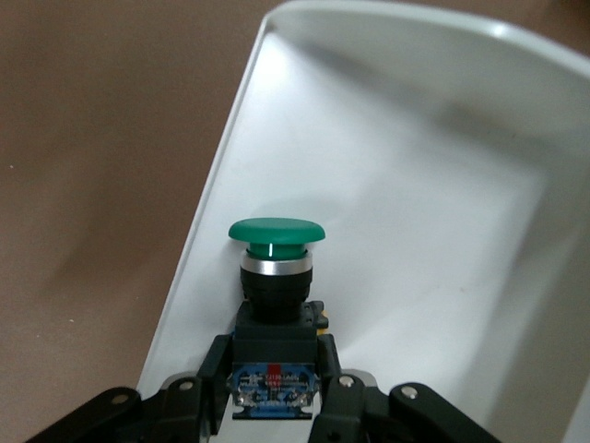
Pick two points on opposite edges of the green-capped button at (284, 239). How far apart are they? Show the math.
Actual size ≈ 3.5 cm
Endpoints: (233, 239), (323, 239)
Size in pixels = 323 - 233 = 90 px
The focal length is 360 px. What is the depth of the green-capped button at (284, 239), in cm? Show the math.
Distance from the camera = focal length * actual size / size in pixels = 360 * 3.5 / 90 = 14.0 cm
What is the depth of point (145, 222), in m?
0.234
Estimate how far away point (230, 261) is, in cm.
16.3
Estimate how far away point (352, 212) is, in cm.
18.4
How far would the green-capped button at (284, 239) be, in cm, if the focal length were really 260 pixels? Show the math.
Distance from the camera = focal length * actual size / size in pixels = 260 * 3.5 / 90 = 10.1 cm
